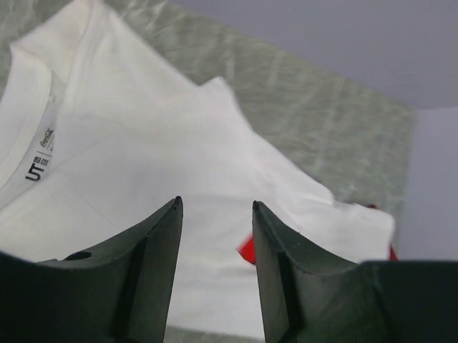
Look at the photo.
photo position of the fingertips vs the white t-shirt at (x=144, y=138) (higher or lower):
lower
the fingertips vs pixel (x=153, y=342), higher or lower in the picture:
higher
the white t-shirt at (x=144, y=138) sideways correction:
left by 83 millimeters
